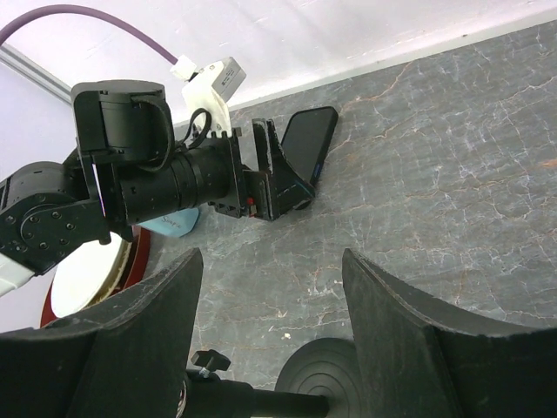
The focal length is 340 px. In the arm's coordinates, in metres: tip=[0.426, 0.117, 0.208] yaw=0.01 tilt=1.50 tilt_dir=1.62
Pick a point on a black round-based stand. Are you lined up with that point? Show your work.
Black round-based stand: pixel (324, 369)
Where the gripper would land if lowered straight down: (406, 347)
Gap right in the picture ≈ -0.069 m
Gap up in the picture ≈ -0.011 m
Picture right, in the arm's axes = (cos(yaw), sin(yaw)) = (cos(0.01), sin(0.01)) = (1.000, 0.010)
Picture up, in the arm's axes = (-sin(yaw), cos(yaw)) = (-0.010, 1.000)
Move = gap right · picture right + gap up · picture up = -0.069 · (1.000, 0.010) + (-0.011) · (-0.010, 1.000) = (-0.069, -0.012) m
Target = tip + move = (0.426, 0.117) + (-0.069, -0.012) = (0.357, 0.105) m
Distance to move = √((-0.069)² + (-0.012)²) = 0.070 m
Lined up (within 0.02 m)? 0.070 ≥ 0.02, so no
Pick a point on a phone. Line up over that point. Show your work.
Phone: pixel (310, 130)
Where the gripper would land if lowered straight down: (406, 347)
Gap right in the picture ≈ -0.059 m
Gap up in the picture ≈ 0.286 m
Picture right, in the arm's axes = (cos(yaw), sin(yaw)) = (cos(0.01), sin(0.01)) = (1.000, 0.010)
Picture up, in the arm's axes = (-sin(yaw), cos(yaw)) = (-0.010, 1.000)
Move = gap right · picture right + gap up · picture up = -0.059 · (1.000, 0.010) + 0.286 · (-0.010, 1.000) = (-0.062, 0.285) m
Target = tip + move = (0.426, 0.117) + (-0.062, 0.285) = (0.364, 0.402) m
Distance to move = √((-0.062)² + 0.285²) = 0.292 m
Lined up already (within 0.02 m)? 0.292 ≥ 0.02, so no
